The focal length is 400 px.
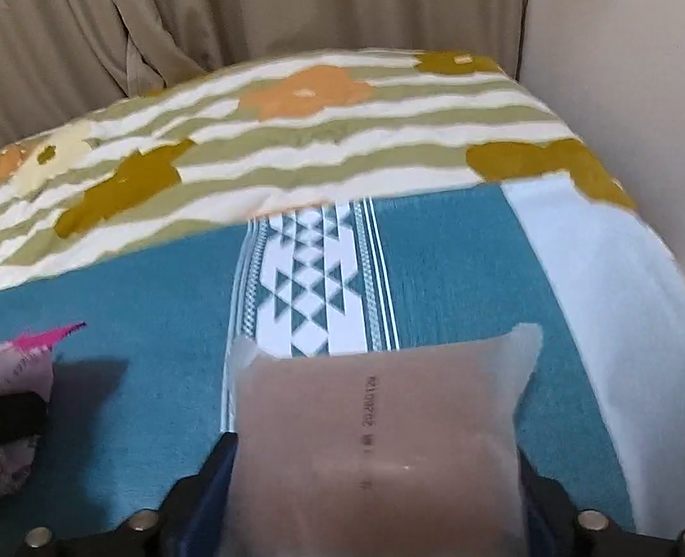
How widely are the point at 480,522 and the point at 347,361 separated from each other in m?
0.061

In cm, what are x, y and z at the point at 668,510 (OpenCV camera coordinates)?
(10.6, 7.0, 7.7)

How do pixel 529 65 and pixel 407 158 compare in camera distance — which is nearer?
pixel 407 158

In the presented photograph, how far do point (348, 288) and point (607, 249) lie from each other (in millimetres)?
124

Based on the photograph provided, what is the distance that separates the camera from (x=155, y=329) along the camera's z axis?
0.169m

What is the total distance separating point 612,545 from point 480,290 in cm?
12.3

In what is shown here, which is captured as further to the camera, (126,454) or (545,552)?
(126,454)

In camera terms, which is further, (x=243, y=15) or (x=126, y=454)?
(x=243, y=15)

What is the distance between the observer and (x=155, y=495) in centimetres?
11.6

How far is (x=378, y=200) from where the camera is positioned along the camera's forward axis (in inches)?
8.56

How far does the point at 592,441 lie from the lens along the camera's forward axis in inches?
4.39

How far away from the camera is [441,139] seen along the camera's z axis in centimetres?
59.6

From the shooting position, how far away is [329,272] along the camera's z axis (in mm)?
182

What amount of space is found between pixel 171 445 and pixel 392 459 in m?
0.090

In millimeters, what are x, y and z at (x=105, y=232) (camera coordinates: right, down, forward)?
(-368, -85, 532)

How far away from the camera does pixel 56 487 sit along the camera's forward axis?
11.8 centimetres

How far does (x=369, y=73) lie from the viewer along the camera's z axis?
0.825 meters
